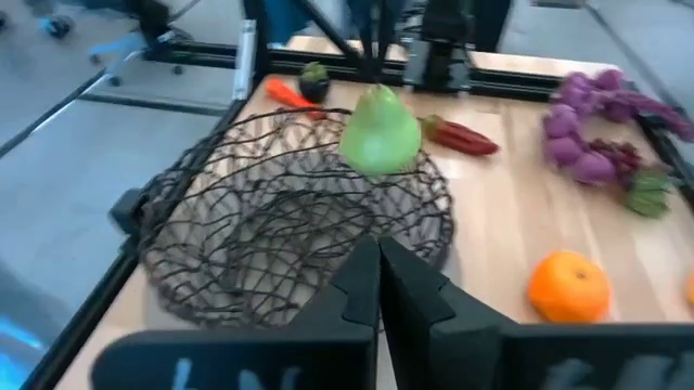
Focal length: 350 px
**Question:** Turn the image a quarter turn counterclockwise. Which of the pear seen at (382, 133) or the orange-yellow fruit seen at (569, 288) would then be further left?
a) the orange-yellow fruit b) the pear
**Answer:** b

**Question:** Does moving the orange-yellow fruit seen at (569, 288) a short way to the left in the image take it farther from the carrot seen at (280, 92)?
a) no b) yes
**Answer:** a

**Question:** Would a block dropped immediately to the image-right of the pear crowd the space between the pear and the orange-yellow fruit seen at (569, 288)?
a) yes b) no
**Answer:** a

